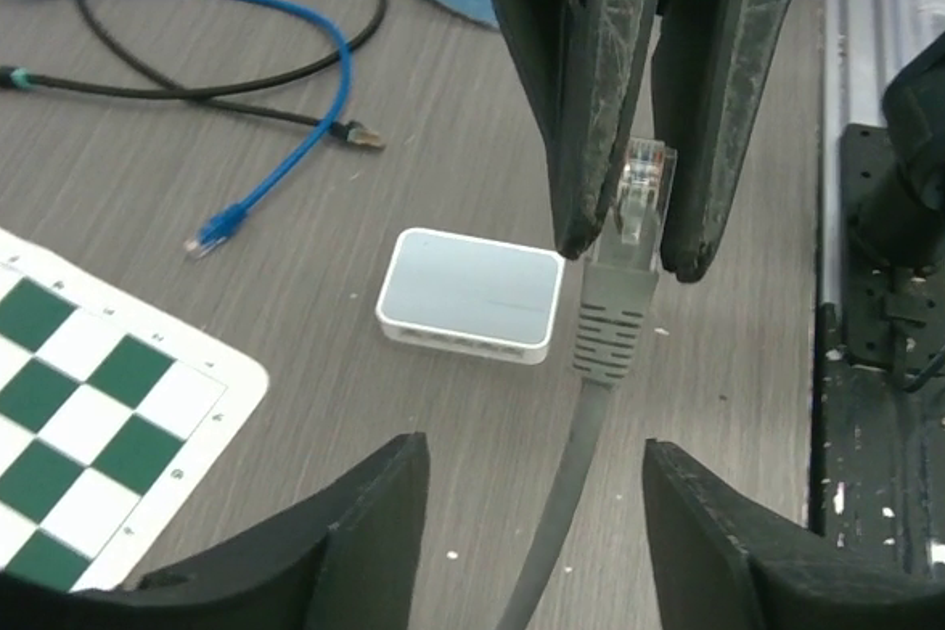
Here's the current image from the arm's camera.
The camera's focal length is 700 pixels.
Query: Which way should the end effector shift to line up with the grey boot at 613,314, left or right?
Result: Right
